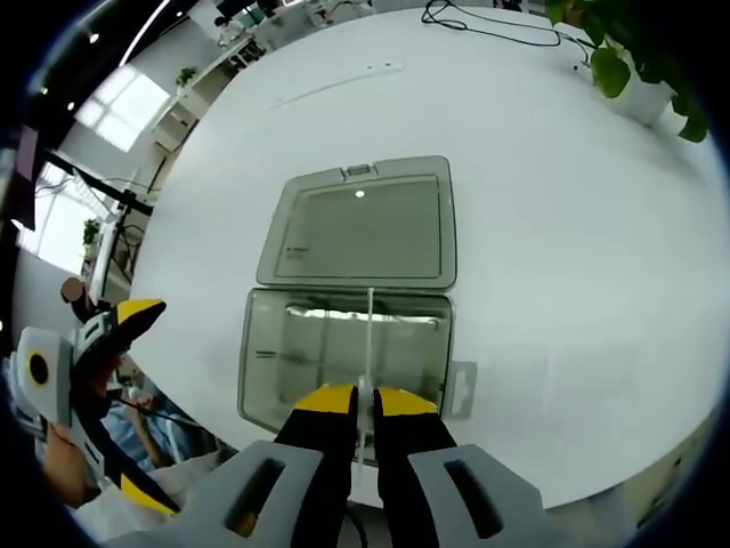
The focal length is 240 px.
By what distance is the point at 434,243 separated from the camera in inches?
6.59

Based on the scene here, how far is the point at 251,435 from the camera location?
0.205 metres

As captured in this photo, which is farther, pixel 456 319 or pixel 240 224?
pixel 240 224

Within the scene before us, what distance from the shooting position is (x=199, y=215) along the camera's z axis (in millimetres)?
350

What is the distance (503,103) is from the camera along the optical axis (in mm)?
204

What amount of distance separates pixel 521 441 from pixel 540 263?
0.144 m

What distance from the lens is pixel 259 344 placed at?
19.3cm

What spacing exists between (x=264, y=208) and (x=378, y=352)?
0.736 ft

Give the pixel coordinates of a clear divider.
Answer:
[367,325]

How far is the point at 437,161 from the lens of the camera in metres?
0.179

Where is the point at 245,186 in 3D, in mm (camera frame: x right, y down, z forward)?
(-180, -140, 312)

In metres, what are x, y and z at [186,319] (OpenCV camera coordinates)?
(-0.272, 0.060, 0.291)

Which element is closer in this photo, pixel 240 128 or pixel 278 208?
pixel 278 208

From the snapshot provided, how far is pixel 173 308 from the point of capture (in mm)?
312

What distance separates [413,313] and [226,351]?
0.720 feet

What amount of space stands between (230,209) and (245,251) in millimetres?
96

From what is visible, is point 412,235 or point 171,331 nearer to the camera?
point 412,235

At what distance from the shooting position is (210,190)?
1.177ft
